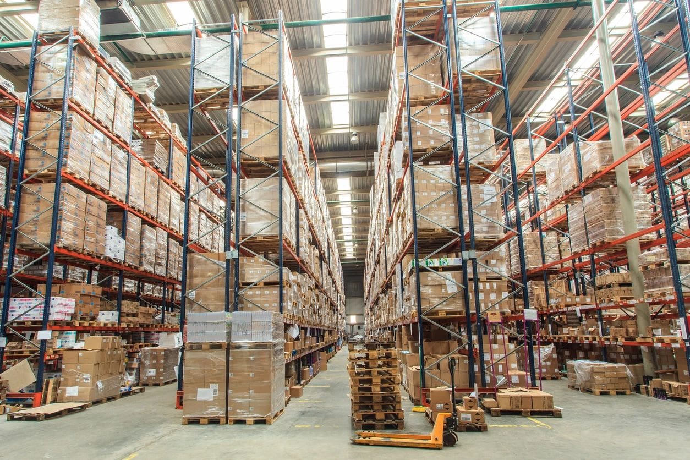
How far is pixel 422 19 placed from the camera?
8461mm

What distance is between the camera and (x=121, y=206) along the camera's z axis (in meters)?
10.3

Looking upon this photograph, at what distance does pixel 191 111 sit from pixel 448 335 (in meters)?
7.07

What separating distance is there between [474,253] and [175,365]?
891 cm

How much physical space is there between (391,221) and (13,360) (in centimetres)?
951

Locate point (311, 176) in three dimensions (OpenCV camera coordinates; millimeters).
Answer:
(-1181, -1903, 15391)

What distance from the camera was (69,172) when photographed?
330 inches

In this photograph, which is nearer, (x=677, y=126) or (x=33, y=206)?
(x=33, y=206)

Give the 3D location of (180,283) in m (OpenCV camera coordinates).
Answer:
(-5.25, 1.71, 13.82)

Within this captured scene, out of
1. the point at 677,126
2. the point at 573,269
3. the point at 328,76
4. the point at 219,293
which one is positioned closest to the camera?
the point at 219,293

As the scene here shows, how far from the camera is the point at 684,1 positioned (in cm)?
753

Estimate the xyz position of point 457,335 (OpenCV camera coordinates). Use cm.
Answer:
(181, 169, 697)

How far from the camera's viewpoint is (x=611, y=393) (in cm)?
836

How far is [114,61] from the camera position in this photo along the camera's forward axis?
34.0 ft

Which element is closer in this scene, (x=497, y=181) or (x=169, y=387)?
(x=169, y=387)

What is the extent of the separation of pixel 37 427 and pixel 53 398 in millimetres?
1983

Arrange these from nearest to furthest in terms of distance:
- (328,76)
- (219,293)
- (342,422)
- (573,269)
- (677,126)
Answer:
(342,422)
(219,293)
(677,126)
(573,269)
(328,76)

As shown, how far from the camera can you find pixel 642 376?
29.0 ft

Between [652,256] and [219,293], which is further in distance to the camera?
[652,256]

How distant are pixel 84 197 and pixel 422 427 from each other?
7.83 m

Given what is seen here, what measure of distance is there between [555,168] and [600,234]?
10.7ft

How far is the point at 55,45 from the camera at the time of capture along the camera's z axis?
8.95 meters

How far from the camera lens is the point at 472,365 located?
6816 millimetres
